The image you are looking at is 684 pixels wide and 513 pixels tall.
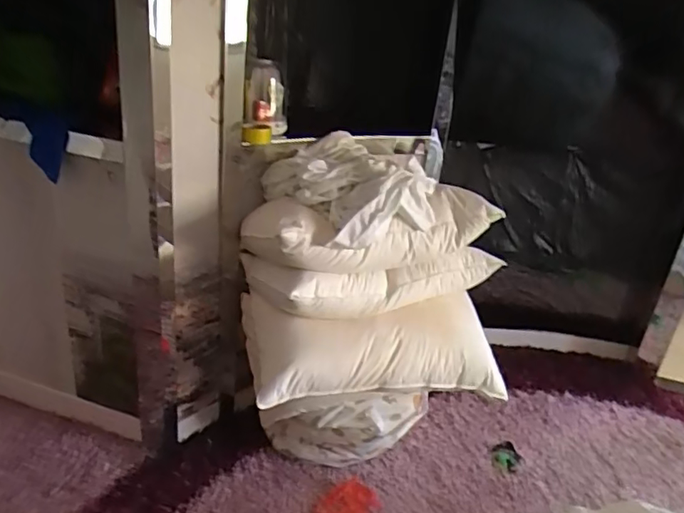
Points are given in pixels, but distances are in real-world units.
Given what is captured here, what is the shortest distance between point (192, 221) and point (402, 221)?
61.7cm

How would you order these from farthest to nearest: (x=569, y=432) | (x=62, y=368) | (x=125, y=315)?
(x=569, y=432) > (x=62, y=368) > (x=125, y=315)

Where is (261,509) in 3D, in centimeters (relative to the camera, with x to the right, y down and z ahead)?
(-25.2, 78.9, 173.2)

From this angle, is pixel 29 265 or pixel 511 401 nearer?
pixel 29 265

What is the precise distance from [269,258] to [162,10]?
2.362 feet

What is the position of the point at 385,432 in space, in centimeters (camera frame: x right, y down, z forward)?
(13.9, 56.9, 179.3)

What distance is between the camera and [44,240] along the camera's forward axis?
1724mm

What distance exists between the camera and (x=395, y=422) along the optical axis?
1.796 m

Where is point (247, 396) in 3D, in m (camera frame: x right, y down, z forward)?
(-0.352, 0.522, 2.071)

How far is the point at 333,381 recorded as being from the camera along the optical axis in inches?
63.09

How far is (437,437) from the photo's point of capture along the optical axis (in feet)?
6.788

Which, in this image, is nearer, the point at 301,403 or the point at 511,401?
the point at 301,403

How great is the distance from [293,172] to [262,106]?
24.9cm

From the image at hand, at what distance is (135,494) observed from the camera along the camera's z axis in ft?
5.637

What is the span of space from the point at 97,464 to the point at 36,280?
0.634 meters

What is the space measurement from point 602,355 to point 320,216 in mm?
1781

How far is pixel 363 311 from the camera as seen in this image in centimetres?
171.8

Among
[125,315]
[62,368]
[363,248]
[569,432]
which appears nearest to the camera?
[363,248]

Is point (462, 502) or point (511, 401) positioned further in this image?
point (511, 401)

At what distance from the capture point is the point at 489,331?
2702mm

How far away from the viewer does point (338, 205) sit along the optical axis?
5.309ft

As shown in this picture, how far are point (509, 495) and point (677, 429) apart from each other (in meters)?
0.904

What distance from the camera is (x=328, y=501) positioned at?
5.799 ft
